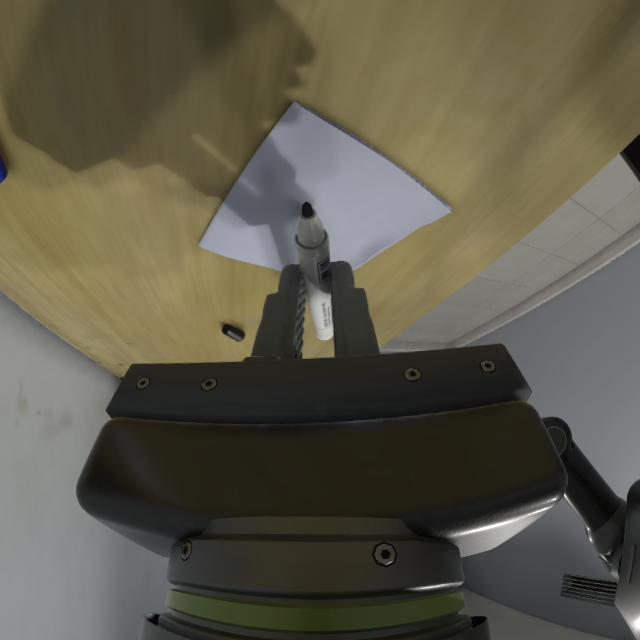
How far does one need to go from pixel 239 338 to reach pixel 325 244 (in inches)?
9.15

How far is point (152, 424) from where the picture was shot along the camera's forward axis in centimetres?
6.3

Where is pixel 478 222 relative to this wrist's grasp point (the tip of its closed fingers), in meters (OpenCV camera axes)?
(0.104, -0.042, 0.013)

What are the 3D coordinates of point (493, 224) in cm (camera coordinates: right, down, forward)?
(11.5, -6.3, 17.6)

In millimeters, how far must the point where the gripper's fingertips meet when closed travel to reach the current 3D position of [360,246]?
55

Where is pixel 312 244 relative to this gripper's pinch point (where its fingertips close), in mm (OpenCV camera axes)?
(-2, -8, -42)

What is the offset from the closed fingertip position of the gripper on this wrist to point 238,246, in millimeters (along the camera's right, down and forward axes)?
(-51, -26, 27)

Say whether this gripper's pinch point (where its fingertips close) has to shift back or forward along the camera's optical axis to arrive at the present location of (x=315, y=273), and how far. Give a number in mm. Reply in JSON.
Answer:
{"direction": "back", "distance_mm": 24}

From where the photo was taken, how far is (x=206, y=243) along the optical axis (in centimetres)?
18.6

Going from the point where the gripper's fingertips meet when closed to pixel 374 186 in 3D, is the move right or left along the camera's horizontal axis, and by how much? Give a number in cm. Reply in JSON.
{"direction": "right", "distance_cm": 2.9}

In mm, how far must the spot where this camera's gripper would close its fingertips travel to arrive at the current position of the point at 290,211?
41

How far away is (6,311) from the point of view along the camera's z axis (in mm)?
229

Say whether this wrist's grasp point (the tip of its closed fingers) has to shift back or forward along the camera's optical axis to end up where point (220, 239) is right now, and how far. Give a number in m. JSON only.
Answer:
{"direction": "forward", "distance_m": 0.020}

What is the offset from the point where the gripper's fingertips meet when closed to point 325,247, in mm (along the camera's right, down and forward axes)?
(4, -8, -39)

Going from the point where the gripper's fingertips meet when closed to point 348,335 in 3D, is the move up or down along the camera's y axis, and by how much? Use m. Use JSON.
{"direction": "down", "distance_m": 0.027}

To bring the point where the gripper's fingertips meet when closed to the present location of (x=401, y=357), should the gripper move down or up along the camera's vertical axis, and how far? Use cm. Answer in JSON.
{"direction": "down", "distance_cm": 3.1}

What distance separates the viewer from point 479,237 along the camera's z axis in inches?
7.49

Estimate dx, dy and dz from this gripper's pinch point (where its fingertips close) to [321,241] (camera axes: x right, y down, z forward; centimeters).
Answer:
(0.2, -1.0, -4.0)
